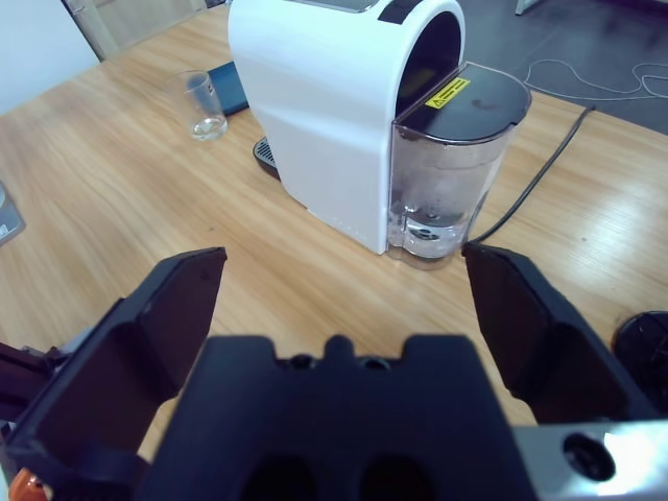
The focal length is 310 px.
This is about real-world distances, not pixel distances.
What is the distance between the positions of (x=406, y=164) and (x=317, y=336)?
0.603 feet

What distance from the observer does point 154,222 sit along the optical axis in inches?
16.82

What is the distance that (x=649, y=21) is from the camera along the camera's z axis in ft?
7.180

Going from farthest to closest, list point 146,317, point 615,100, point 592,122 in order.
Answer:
1. point 615,100
2. point 592,122
3. point 146,317

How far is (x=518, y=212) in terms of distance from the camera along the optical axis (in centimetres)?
37.7

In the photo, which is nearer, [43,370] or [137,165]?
[43,370]

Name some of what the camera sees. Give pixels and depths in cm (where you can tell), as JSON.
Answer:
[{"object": "white coffee machine", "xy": [335, 115], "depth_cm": 25.4}, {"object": "clear glass tumbler", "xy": [204, 104]}]

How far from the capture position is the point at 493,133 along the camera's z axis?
20.6 centimetres

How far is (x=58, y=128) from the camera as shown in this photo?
601mm

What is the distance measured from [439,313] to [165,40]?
0.964m

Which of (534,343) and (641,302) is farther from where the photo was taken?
(641,302)

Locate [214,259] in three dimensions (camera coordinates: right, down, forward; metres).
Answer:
(-0.045, -0.002, 0.109)

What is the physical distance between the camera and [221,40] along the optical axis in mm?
749

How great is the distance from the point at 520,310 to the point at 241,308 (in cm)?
30.4

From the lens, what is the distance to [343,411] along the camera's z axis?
4.7 cm

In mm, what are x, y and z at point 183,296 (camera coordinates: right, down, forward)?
(-46, 9, 90)

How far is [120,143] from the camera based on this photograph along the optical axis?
545mm

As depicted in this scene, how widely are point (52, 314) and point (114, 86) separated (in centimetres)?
57.9
